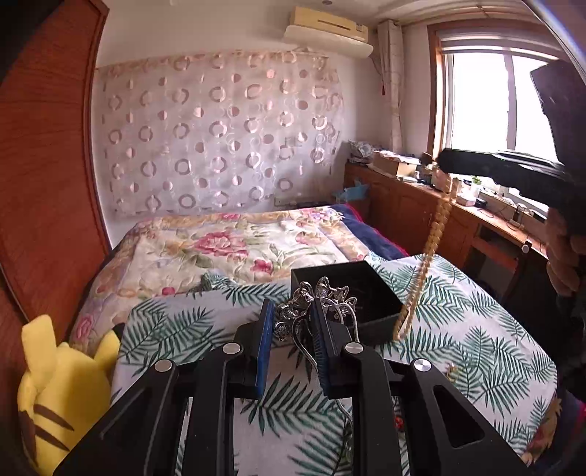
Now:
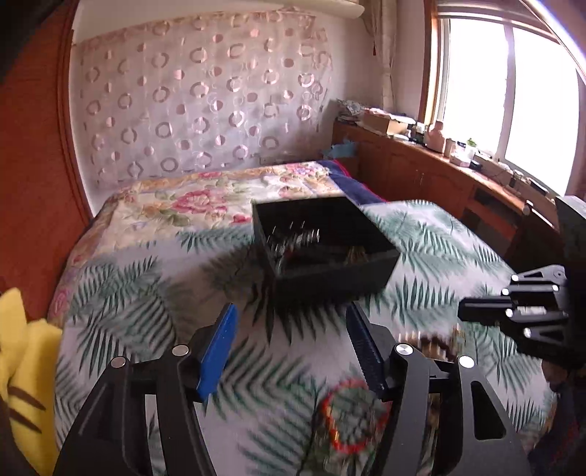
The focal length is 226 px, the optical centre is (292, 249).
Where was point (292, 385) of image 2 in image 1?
[327, 410]
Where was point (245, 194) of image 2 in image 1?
[264, 238]
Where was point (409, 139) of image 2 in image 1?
[418, 181]
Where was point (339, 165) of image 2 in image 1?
[351, 209]
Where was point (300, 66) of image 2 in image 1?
[314, 108]
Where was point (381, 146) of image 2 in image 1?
[391, 188]
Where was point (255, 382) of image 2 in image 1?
[300, 410]
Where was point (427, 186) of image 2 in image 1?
[434, 226]
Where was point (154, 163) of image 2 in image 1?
[172, 198]
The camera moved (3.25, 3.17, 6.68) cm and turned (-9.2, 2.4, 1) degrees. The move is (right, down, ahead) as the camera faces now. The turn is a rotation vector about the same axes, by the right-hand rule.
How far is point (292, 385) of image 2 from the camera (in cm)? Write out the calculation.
Same point in image 1: (327, 410)
Lens distortion: too large to triangulate
Depth ≈ 15.7 cm
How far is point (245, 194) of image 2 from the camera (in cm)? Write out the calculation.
Same point in image 1: (264, 238)
Lens distortion: small
Without the rotation = (264, 238) rotated by (9.2, -2.4, -1) degrees = (253, 201)
Disparity in x = 253 - 245 = 8 px, too small to triangulate
Depth ≈ 105.9 cm
